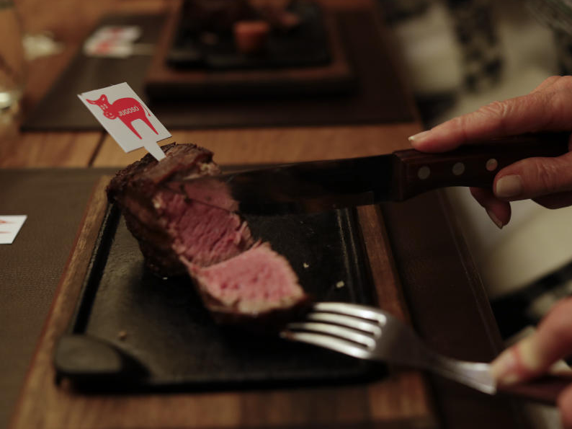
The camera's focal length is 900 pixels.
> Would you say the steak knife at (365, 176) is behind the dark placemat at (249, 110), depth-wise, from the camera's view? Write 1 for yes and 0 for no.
0
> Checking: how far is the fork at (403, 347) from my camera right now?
Approximately 51.5 cm.
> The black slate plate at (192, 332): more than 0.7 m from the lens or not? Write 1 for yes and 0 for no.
0
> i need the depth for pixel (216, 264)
Approximately 57.4 cm.
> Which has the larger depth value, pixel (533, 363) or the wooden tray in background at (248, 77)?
The wooden tray in background at (248, 77).
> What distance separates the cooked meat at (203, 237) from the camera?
Approximately 57.8 cm.
